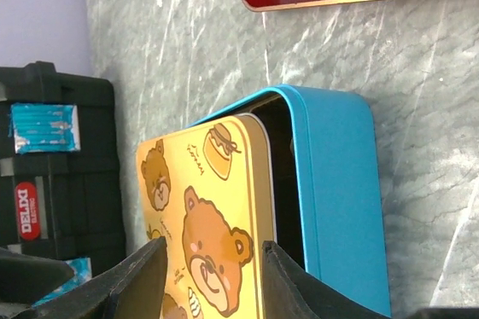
Ignoring sideways offset, the teal tin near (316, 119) is ahead of the fingertips along the approach axis by 6.7 centimeters.
Taken left-right from the claw, the teal tin is located 5.0 centimeters right.
